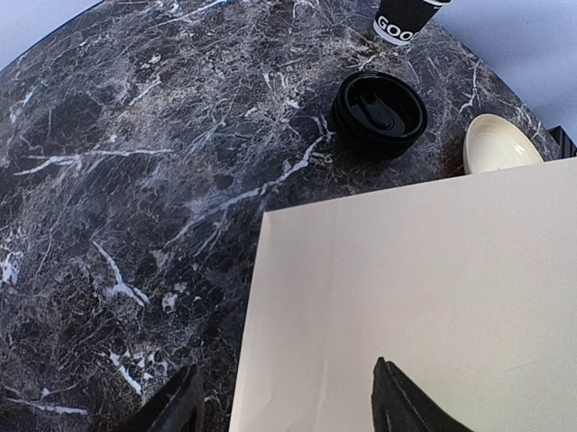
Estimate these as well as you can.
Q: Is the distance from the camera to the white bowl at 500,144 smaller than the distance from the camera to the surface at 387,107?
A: Nope.
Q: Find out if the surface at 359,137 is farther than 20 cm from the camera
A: Yep.
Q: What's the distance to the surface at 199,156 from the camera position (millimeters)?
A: The camera is 268 mm from the surface at 199,156.
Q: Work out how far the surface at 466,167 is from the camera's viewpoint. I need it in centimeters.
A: Its depth is about 30.5 cm.
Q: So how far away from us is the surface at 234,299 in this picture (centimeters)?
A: Roughly 23.6 cm.
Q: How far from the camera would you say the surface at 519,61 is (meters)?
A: The depth is 0.432 m.
